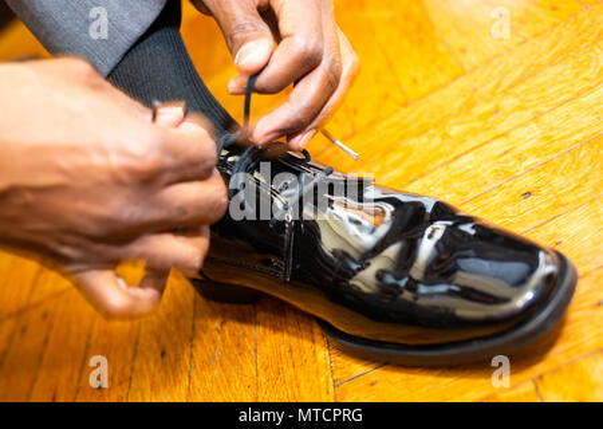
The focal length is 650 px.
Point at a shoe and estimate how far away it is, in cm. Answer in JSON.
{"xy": [382, 267], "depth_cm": 43.7}
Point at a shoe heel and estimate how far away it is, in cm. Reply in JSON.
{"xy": [225, 292], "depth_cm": 53.9}
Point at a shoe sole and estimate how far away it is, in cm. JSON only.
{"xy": [466, 346], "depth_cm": 41.8}
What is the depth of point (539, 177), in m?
0.521
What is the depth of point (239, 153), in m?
0.478
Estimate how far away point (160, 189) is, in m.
0.374
